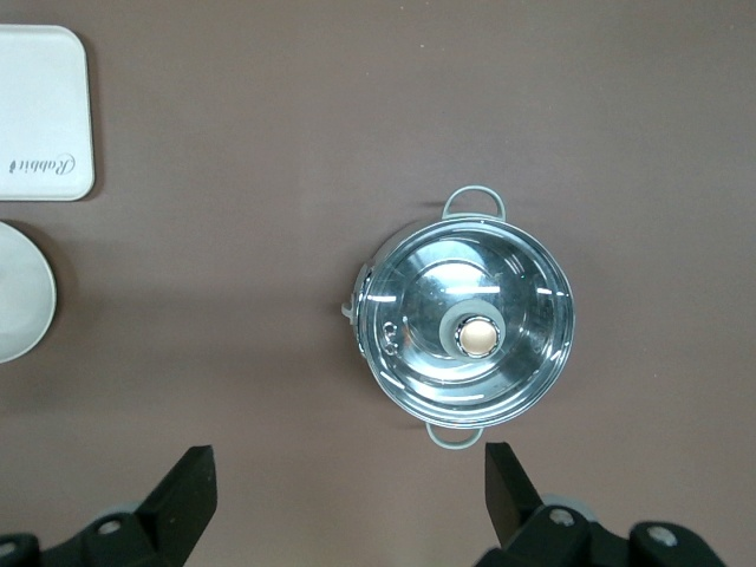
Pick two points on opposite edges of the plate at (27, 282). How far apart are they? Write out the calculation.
Actual span ~ 15.2 cm
Edge pixels: (28, 240), (28, 351)
Span in pixels = 351 - 240 = 111 px
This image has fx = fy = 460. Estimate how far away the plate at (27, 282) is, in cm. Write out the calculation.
Depth = focal length * actual span / span in pixels = 460 * 15.2 / 111 = 63.0 cm
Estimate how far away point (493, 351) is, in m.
0.47
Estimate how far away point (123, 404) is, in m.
0.65
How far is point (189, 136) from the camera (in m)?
0.61
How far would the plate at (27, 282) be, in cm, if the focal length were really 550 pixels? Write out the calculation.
Depth = focal length * actual span / span in pixels = 550 * 15.2 / 111 = 75.3 cm
